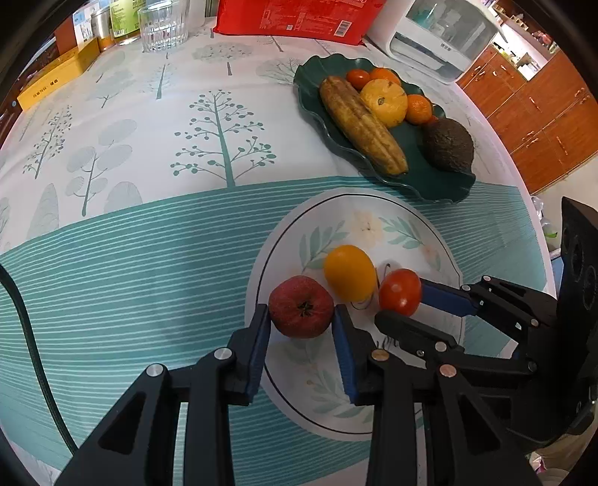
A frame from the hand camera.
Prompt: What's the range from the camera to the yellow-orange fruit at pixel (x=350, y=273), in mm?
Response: 130 millimeters.

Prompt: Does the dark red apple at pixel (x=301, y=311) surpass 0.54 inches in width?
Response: Yes.

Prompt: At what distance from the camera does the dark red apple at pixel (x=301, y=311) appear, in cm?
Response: 10.9 centimeters.

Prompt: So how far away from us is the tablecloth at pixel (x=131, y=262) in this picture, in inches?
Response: 4.9 inches.

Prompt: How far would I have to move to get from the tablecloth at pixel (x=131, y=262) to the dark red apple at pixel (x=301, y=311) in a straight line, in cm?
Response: 11.5 centimeters.

